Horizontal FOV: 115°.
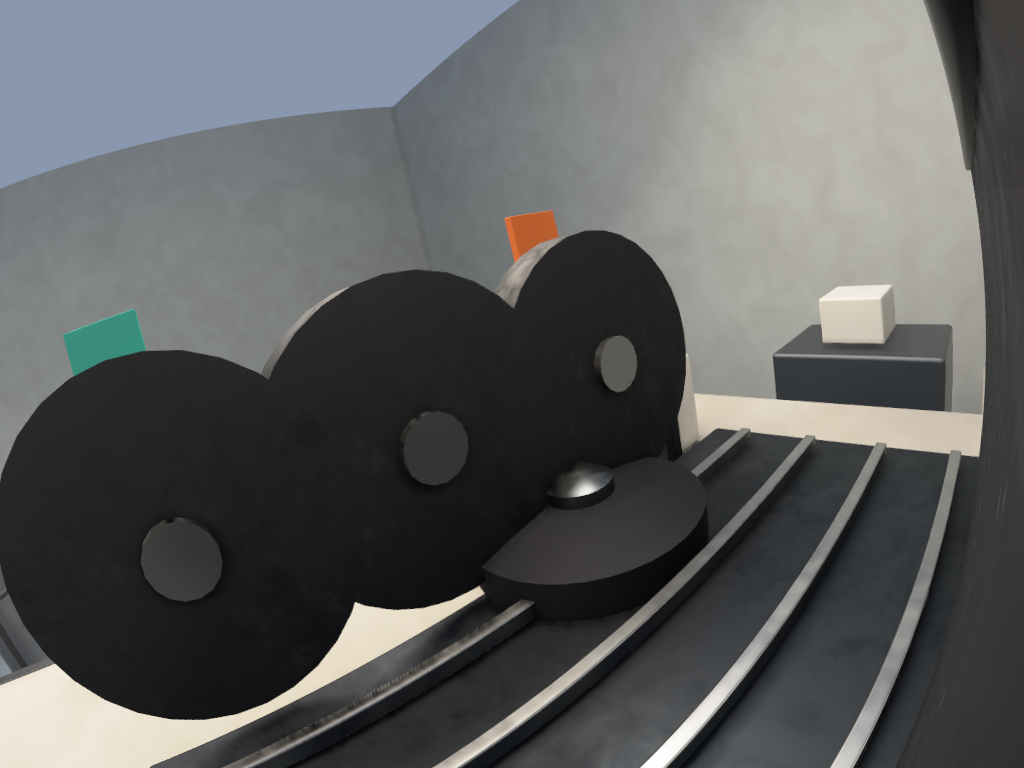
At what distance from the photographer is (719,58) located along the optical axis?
2857mm

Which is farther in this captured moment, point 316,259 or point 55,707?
point 316,259

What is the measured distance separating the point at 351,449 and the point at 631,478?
0.479m

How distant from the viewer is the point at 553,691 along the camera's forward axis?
505mm

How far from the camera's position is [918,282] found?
2.388m

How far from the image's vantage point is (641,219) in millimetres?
3931

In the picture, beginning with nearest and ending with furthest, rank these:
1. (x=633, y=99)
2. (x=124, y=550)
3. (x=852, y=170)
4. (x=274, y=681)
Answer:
(x=124, y=550) → (x=274, y=681) → (x=852, y=170) → (x=633, y=99)

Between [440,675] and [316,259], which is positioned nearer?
[440,675]

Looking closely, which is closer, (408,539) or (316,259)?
(408,539)

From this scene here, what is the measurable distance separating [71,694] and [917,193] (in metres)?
4.142

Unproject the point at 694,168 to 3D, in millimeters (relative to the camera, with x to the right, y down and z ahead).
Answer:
(1358, -1604, 3384)

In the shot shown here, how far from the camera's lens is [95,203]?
403.7 centimetres

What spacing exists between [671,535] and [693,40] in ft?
12.081

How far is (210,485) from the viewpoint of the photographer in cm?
50.3

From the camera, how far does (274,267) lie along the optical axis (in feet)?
17.866

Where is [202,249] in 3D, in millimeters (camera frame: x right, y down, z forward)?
(-3513, -1527, 4895)

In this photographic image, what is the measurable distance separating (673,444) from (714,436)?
4.04 inches

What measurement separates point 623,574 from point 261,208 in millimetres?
6055

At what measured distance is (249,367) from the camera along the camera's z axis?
534.0 cm

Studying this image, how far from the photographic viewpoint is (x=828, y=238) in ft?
9.149

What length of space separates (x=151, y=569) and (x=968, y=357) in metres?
3.701

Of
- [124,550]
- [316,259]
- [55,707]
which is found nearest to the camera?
[124,550]

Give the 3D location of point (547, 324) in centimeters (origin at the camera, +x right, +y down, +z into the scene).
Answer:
(5.6, -9.4, 79.6)
